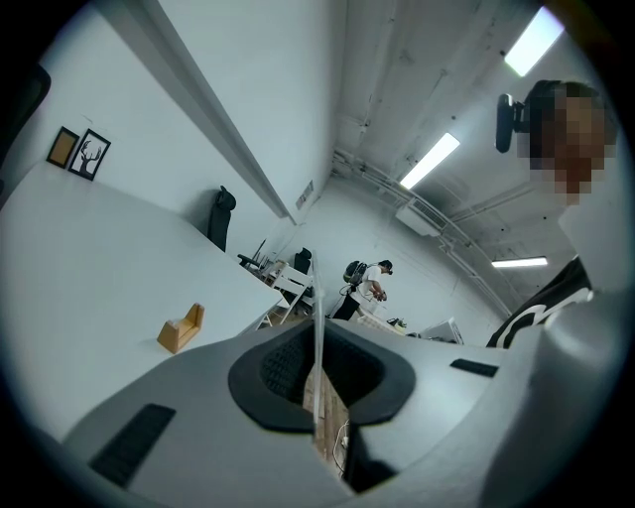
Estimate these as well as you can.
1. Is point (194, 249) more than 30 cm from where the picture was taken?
yes
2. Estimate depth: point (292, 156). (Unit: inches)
It's about 57.7 in away.
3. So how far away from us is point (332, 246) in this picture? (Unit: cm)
That's 300.2 cm.
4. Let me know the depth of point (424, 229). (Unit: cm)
Roughly 259.0 cm.
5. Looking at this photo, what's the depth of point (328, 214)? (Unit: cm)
I'd say 305.5 cm.
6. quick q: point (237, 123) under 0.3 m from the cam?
no
